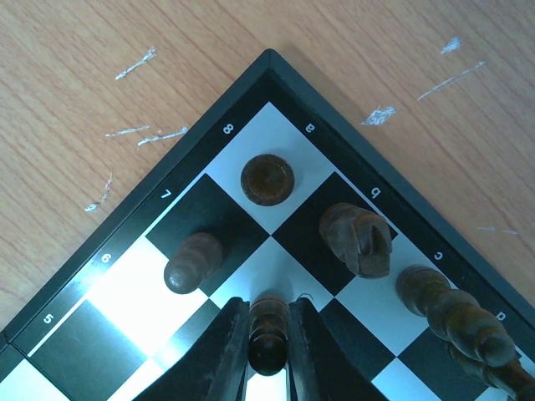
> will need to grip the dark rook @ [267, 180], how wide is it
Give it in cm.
1.4 centimeters.
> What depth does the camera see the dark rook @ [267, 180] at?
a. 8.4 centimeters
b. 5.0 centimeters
a
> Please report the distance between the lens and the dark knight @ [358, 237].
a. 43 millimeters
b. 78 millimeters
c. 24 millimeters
b
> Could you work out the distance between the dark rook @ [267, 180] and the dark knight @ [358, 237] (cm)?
2.6 centimeters.
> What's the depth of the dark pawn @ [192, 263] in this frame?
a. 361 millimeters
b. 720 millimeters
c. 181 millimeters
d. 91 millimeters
d
